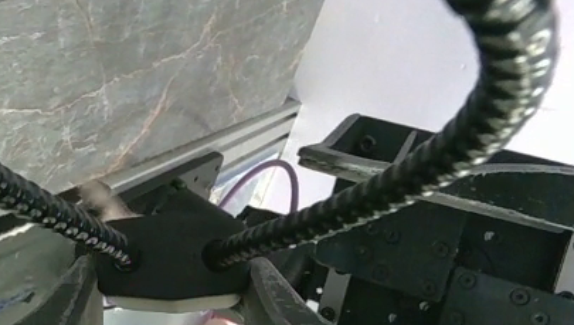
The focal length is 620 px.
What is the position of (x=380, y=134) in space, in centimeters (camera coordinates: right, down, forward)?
(3.4, -1.1, 24.4)

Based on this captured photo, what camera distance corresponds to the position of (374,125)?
246 millimetres

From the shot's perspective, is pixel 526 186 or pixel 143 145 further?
pixel 143 145

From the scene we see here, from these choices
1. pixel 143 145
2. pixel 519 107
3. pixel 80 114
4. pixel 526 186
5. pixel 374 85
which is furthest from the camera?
pixel 374 85

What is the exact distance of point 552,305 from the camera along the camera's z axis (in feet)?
0.754

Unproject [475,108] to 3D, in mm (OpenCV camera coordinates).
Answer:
(21, -6, 75)

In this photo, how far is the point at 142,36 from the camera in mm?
389

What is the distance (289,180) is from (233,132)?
222 mm

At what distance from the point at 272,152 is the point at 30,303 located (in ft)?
1.394

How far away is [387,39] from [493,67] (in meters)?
0.666

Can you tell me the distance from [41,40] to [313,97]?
48.7 cm

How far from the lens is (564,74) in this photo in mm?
666

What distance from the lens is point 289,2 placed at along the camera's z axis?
0.589 m

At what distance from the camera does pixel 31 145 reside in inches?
13.23

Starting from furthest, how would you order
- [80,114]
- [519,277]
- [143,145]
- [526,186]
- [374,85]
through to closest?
[374,85] → [143,145] → [80,114] → [519,277] → [526,186]

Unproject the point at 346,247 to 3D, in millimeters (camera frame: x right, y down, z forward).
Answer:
(22, 33, 243)

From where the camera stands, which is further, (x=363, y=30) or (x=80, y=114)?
(x=363, y=30)

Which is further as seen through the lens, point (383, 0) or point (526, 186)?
point (383, 0)

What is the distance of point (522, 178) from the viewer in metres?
0.217

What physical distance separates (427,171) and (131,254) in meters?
0.071

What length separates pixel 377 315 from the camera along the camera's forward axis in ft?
0.811

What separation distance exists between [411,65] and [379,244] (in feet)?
1.645

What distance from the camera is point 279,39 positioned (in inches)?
24.22
